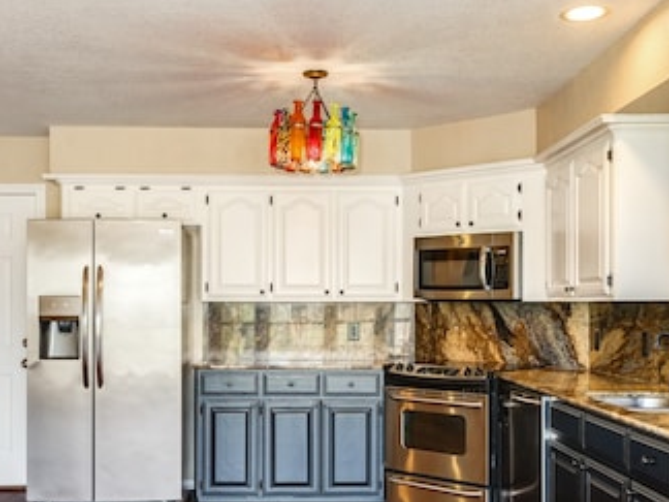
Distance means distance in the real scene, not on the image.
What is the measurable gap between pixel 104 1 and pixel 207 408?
2.57 meters

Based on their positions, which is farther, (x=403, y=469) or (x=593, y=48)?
(x=403, y=469)

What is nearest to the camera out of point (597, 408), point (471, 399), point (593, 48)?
point (597, 408)

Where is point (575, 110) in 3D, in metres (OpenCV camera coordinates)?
(1.21, -0.70, 4.10)

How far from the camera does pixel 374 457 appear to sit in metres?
4.78

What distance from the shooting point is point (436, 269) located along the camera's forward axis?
4870 millimetres

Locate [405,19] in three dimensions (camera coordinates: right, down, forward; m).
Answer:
(0.29, -0.93, 3.33)

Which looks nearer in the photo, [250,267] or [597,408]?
[597,408]

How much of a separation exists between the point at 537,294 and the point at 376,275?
42.0 inches

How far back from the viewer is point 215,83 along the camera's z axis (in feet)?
13.7

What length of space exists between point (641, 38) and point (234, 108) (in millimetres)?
2242

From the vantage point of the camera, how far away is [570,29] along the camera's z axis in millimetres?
3459

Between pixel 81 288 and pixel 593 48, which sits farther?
pixel 81 288

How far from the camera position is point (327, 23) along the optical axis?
3356 mm

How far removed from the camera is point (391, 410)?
472 centimetres

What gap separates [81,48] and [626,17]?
7.65 ft

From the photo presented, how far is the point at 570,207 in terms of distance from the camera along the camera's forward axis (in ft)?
13.5

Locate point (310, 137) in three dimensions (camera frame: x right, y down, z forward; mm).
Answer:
(-106, -499, 3602)

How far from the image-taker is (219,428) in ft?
15.8

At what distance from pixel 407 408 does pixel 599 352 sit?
1.11 m

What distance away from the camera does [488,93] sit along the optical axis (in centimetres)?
444

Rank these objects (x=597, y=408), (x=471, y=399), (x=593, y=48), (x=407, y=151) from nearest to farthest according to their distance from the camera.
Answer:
(x=597, y=408) < (x=593, y=48) < (x=471, y=399) < (x=407, y=151)

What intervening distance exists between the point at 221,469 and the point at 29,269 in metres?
1.63
